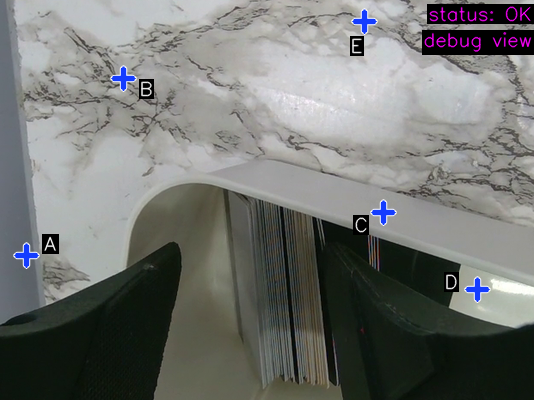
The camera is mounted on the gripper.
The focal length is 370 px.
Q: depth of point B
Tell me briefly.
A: About 21.2 centimeters from the camera.
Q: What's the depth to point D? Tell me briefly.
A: 17.2 centimeters.
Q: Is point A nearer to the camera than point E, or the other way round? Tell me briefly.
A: Point E, I think.
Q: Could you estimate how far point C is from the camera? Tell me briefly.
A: Somewhere near 14.5 centimeters.
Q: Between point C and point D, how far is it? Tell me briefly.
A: Approximately 7.1 centimeters.
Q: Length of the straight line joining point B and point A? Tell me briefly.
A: About 17.6 centimeters, straight-line.
